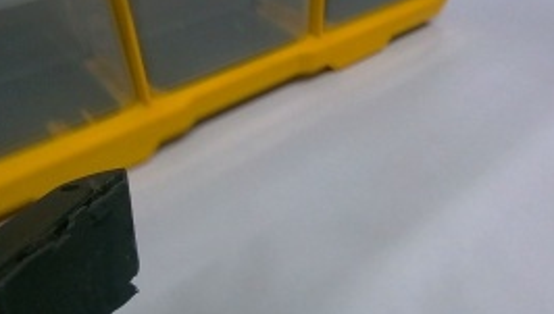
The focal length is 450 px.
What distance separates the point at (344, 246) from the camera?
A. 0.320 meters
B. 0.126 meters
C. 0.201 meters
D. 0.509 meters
C
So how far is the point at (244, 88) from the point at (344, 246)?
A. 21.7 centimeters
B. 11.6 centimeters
B
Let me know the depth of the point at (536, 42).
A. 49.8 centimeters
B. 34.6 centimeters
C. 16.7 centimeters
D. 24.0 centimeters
B
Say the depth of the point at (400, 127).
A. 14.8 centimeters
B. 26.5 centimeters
B
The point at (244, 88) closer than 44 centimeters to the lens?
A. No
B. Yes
B
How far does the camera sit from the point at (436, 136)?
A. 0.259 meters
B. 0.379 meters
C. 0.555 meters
A
